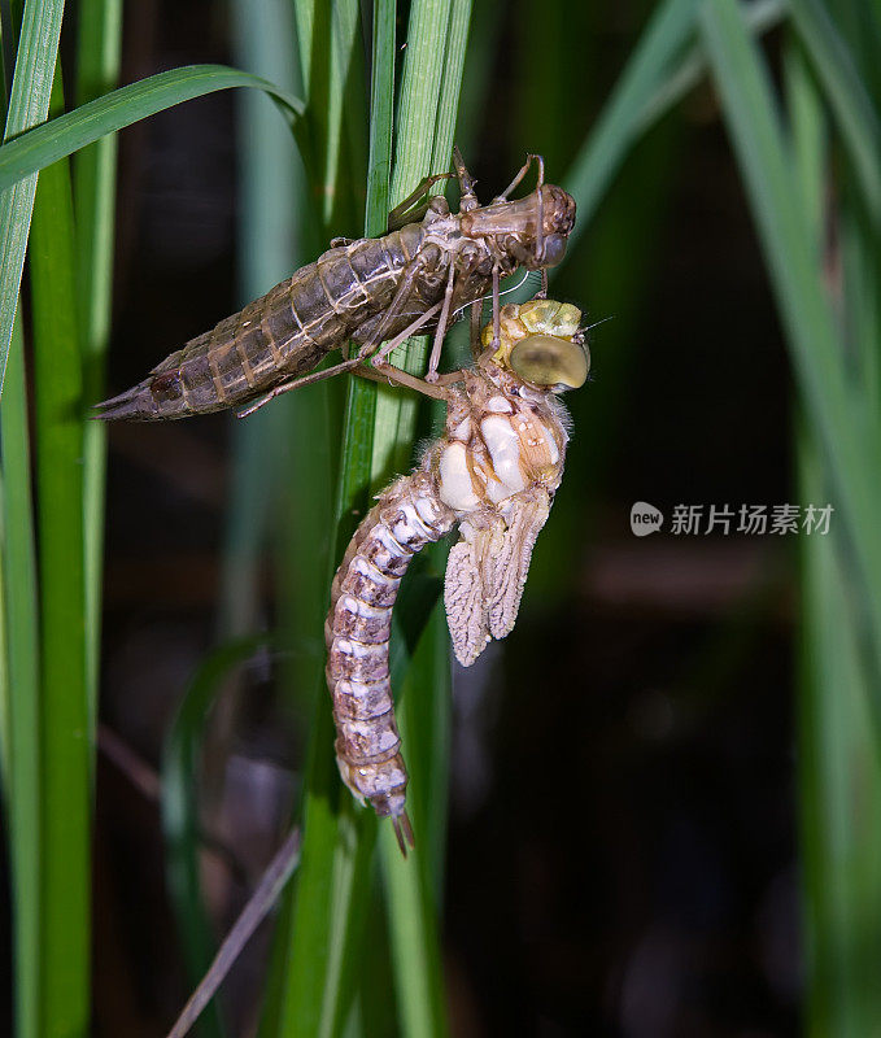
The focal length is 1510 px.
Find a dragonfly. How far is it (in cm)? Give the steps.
Pixel: (441, 497)
Endpoints: (344, 781), (558, 302)
Apparent span = √((558 − 344)² + (781 − 302)²) = 525 px
Actual span ≈ 4.5 cm
Depth = focal length × actual span / apparent span = 1510 × 4.5 / 525 = 12.9 cm
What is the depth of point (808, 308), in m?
0.155
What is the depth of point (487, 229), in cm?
13.4
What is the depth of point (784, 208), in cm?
15.3
